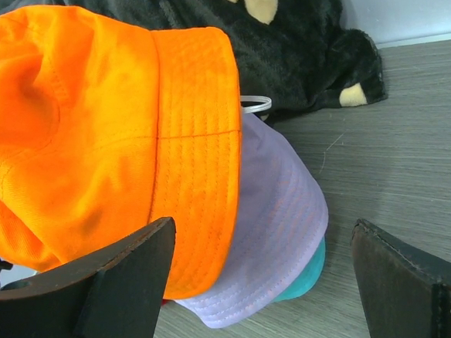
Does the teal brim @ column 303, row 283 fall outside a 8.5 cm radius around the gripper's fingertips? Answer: Yes
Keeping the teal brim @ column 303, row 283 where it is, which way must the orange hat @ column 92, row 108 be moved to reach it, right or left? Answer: Right
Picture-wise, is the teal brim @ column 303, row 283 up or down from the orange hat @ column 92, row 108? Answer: Down
